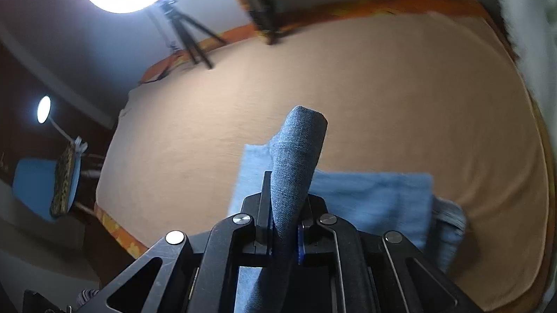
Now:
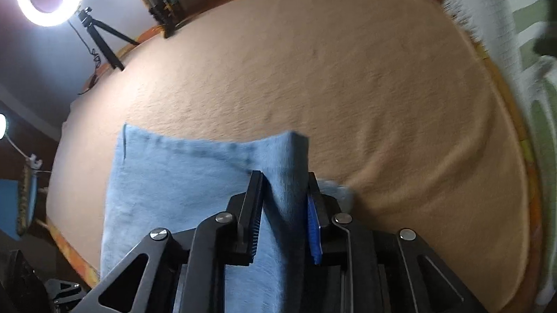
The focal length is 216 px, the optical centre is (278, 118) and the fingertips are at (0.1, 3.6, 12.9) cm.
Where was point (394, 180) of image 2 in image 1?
[481, 200]
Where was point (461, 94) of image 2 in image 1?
[521, 144]
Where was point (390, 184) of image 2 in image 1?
[479, 203]
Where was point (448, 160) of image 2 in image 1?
[508, 190]
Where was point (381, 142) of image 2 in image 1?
[477, 174]
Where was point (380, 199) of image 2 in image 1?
[474, 212]
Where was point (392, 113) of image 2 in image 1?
[483, 154]
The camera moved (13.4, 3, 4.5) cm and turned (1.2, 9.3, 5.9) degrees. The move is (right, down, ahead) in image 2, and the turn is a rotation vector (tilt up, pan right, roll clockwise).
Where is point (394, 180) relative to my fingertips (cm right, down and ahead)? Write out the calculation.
Same point in image 1: (481, 200)
Lens distortion: too large to triangulate
Estimated depth: about 14.5 cm
Right of the camera: about 9.0 cm
Down from the camera: about 4.8 cm
From the fingertips = (right, down, depth) - fingertips = (9.0, 4.8, 14.5) - (0.1, 3.6, 12.9) = (8.9, 1.2, 1.6) cm
Would closing now pinch that exact spot? no
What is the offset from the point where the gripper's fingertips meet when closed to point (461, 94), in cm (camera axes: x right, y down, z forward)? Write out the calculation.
Same point in image 1: (521, 144)
Lens distortion: too large to triangulate
Estimated depth: about 15.3 cm
Right of the camera: about 17.9 cm
Down from the camera: about -2.3 cm
From the fingertips = (right, down, depth) - fingertips = (17.9, -2.3, 15.3) - (0.1, 3.6, 12.9) = (17.8, -5.9, 2.4) cm
Would closing now pinch that exact spot? no
